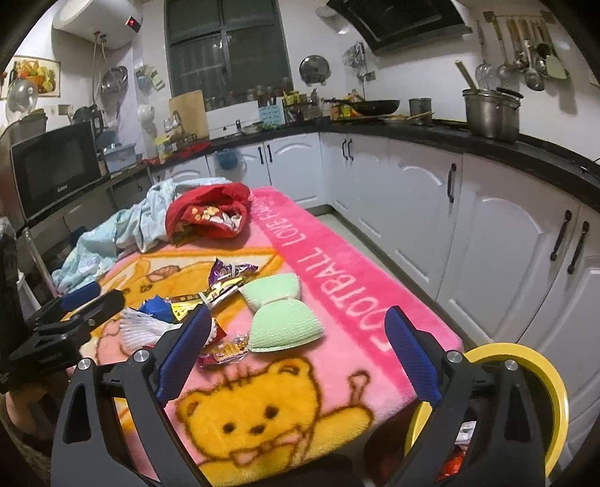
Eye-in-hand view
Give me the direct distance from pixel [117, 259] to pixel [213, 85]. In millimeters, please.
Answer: 1986 millimeters
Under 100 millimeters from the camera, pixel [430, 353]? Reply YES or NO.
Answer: YES
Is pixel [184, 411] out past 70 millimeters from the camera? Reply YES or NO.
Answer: YES
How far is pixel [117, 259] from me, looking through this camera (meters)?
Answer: 0.497 meters
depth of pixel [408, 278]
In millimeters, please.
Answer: 1053 millimeters
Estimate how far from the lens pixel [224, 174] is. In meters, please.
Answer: 1.490 meters
